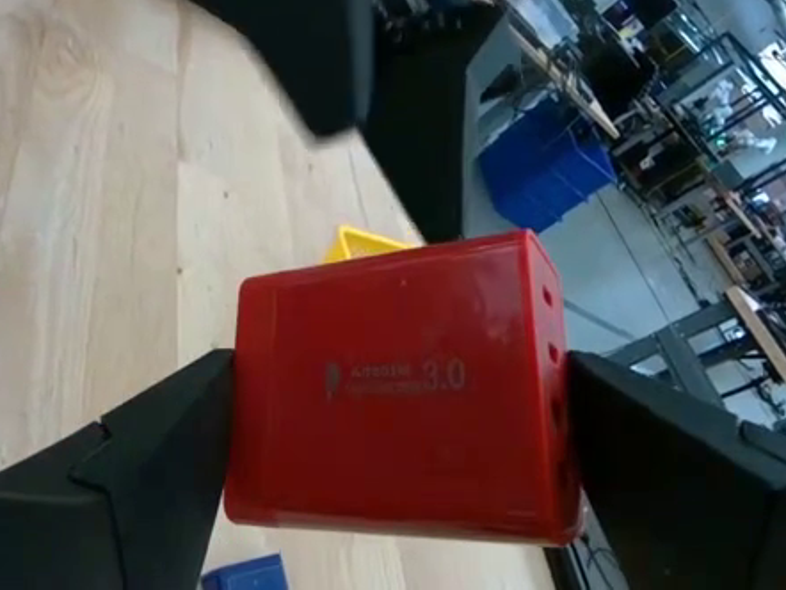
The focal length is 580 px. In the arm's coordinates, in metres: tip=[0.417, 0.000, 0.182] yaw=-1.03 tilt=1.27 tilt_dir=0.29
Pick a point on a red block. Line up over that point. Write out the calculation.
Red block: pixel (401, 423)
Where the gripper would land: (395, 370)
Offset right in the image ≈ -0.009 m
Offset up in the image ≈ -0.018 m
Image right, in the arm's axes = (cos(yaw), sin(yaw)) = (cos(-1.03), sin(-1.03)) = (0.515, -0.857)
Image up, in the arm's axes = (-sin(yaw), cos(yaw)) = (0.857, 0.515)
Move = offset right × image right + offset up × image up = -0.009 × (0.515, -0.857) + (-0.018) × (0.857, 0.515) = (-0.020, -0.002) m
Target = tip + move = (0.417, 0.000) + (-0.020, -0.002) = (0.397, -0.002) m
Length of the move = √((-0.020)² + (-0.002)²) = 0.02010 m
Lined up to begin with (within 0.02 m)? 0.02010 ≥ 0.02, so no
